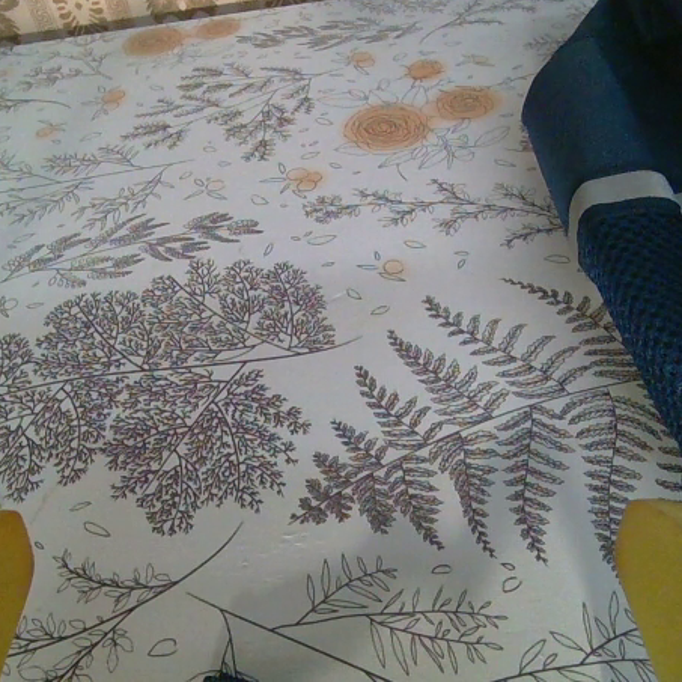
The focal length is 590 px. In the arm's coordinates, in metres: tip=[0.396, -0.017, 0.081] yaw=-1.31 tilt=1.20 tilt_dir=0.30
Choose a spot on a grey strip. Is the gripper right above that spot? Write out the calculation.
Grey strip: at (642, 184)
Spot straight below the gripper: (349, 643)
Error right in the image ~ 0.093 m
Error up in the image ~ 0.105 m
Image right, in the arm's axes = (cos(yaw), sin(yaw)) = (cos(-1.31), sin(-1.31)) = (0.258, -0.966)
Image up, in the arm's axes = (-sin(yaw), cos(yaw)) = (0.966, 0.258)
Move = error right * image right + error up * image up = 0.093 * (0.258, -0.966) + 0.105 * (0.966, 0.258) = (0.125, -0.063) m
Target = tip + move = (0.396, -0.017) + (0.125, -0.063) = (0.521, -0.080) m
Distance to move = sqrt(0.125**2 + (-0.063)**2) = 0.140 m
Lined up (within 0.02 m)? 0.140 >= 0.02, so no
